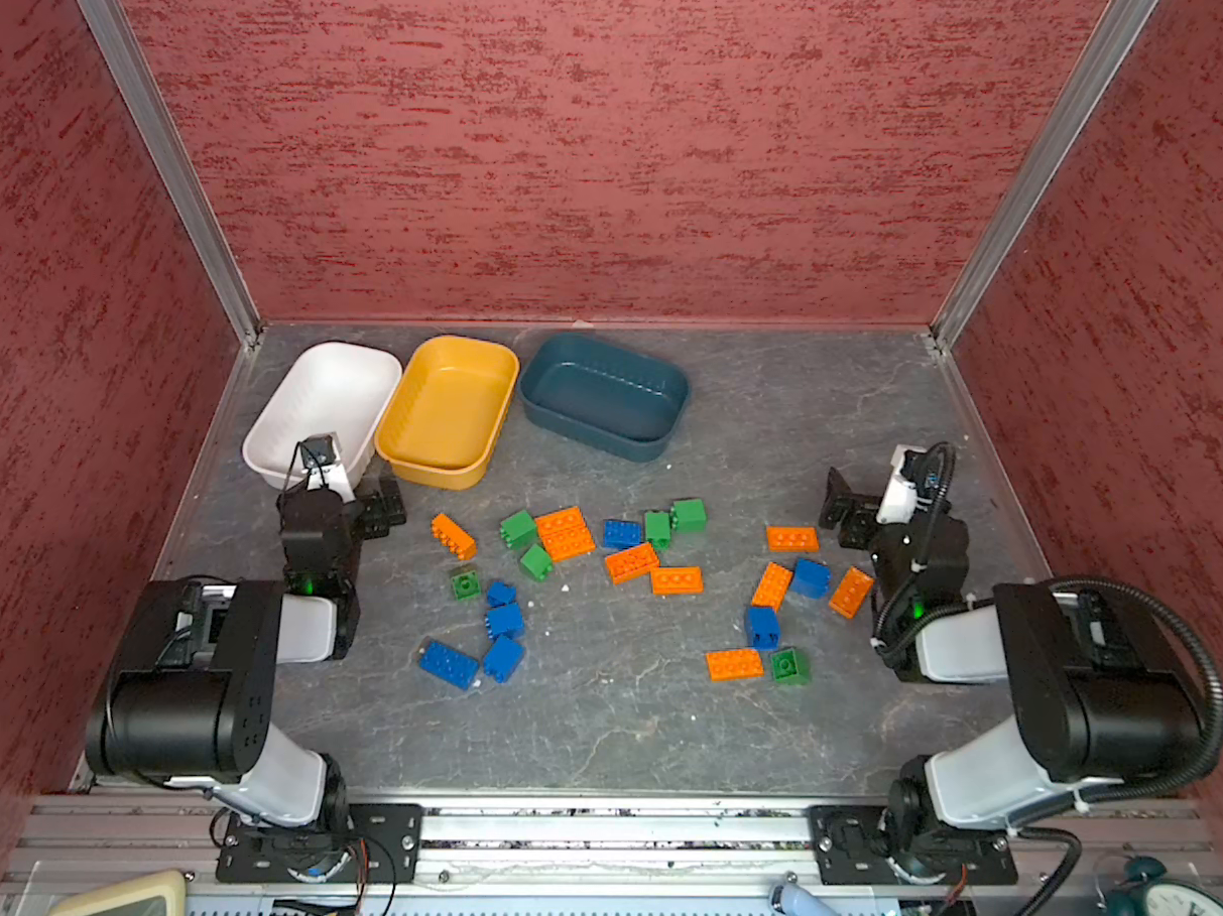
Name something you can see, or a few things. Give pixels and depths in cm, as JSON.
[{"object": "blue long lego brick", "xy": [442, 661], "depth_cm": 86.8}, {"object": "small blue cylinder", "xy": [800, 905], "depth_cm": 69.6}]
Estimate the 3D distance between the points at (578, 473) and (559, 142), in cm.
46.3
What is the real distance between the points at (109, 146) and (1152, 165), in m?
1.243
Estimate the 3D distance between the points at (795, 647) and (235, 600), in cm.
66.2
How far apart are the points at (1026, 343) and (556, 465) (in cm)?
70.7
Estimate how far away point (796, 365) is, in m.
1.198
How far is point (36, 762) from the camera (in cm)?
79.1
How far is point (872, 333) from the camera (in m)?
1.234
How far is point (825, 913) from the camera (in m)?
0.709
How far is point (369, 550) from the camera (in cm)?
98.5
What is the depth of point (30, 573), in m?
0.775
